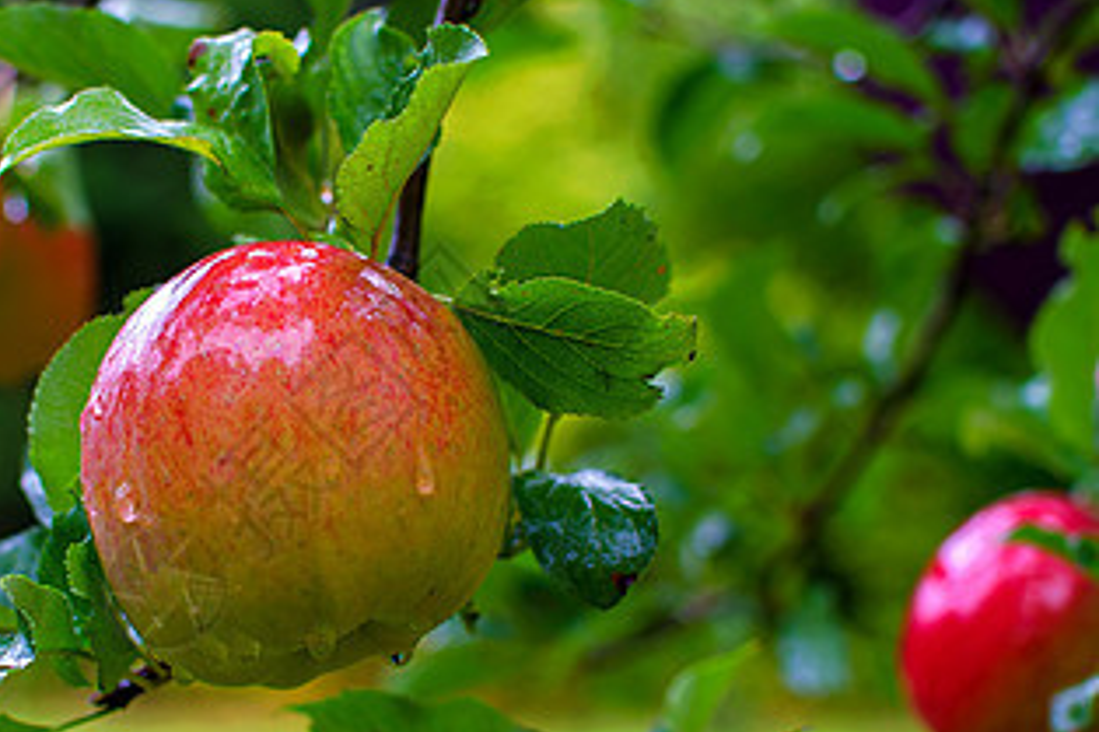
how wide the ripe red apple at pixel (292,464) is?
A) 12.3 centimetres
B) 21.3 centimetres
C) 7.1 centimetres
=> C) 7.1 centimetres
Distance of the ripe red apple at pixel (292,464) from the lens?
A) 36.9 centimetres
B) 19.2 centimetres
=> A) 36.9 centimetres
